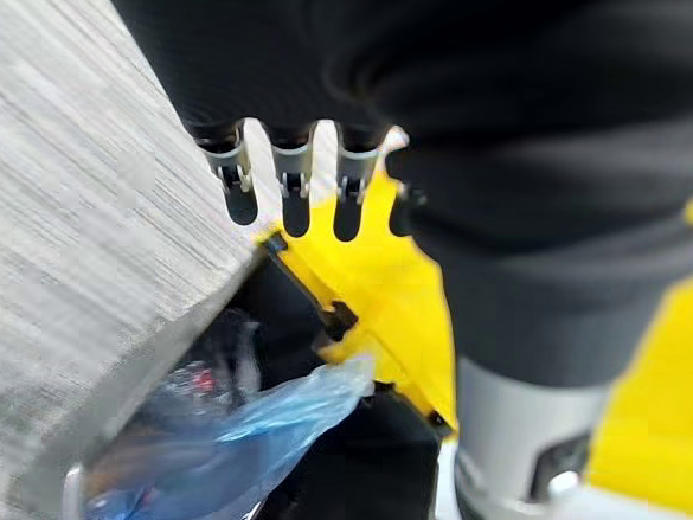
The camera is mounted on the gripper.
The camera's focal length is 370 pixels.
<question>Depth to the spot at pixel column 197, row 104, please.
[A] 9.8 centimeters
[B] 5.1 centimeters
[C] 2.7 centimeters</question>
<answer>A</answer>
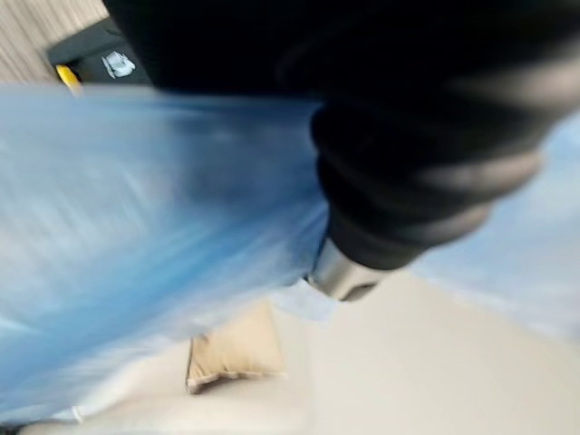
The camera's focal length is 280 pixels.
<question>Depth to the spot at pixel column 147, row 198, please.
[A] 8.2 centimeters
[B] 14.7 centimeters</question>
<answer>B</answer>
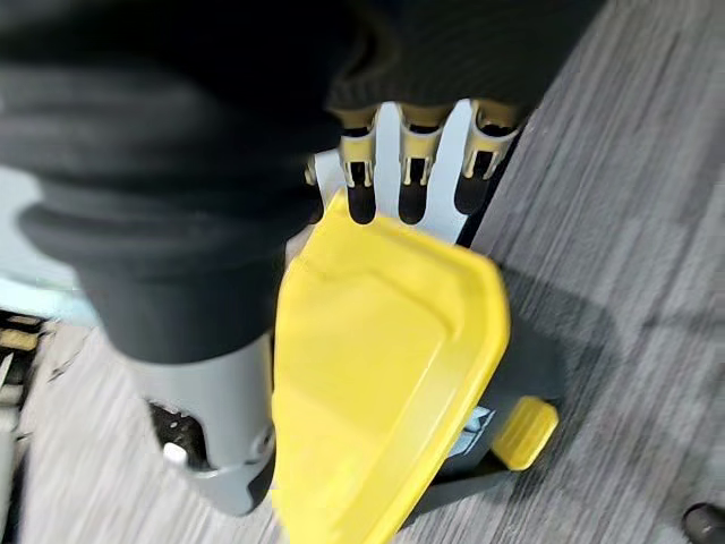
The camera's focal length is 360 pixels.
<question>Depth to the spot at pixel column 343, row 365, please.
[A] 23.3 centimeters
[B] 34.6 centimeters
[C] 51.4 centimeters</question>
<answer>B</answer>
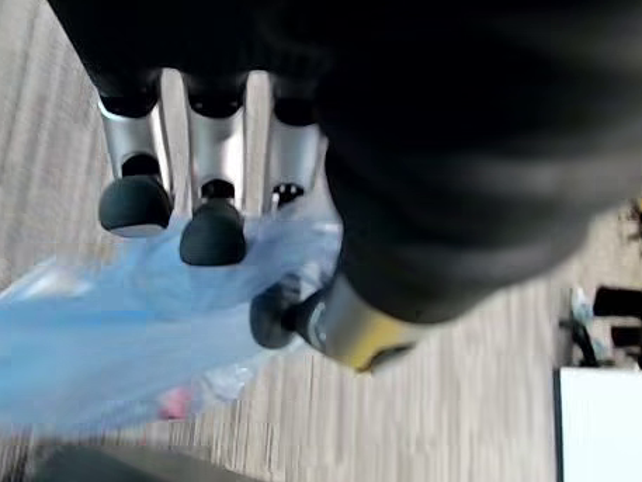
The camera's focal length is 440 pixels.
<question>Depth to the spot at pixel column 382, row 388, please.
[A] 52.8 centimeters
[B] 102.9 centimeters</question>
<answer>B</answer>
